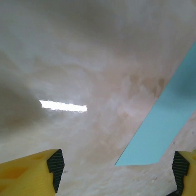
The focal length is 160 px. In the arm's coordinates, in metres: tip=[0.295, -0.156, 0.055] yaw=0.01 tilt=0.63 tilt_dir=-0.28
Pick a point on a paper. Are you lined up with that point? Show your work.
Paper: at (185, 102)
Going straight down, the gripper lands at: (85, 116)
Gap right in the picture ≈ 0.133 m
Gap up in the picture ≈ -0.039 m (measured in the arm's xy plane; from this camera angle, the point appears above the landing spot)
Picture right, in the arm's axes = (cos(yaw), sin(yaw)) = (cos(0.01), sin(0.01)) = (1.000, 0.010)
Picture up, in the arm's axes = (-sin(yaw), cos(yaw)) = (-0.010, 1.000)
Move = gap right × picture right + gap up × picture up = 0.133 × (1.000, 0.010) + (-0.039) × (-0.010, 1.000) = (0.133, -0.038) m
Goal = tip + move = (0.295, -0.156) + (0.133, -0.038) = (0.428, -0.194) m
Distance to move = √(0.133² + (-0.038)²) = 0.138 m
Lined up (within 0.02 m)? 0.138 ≥ 0.02, so no
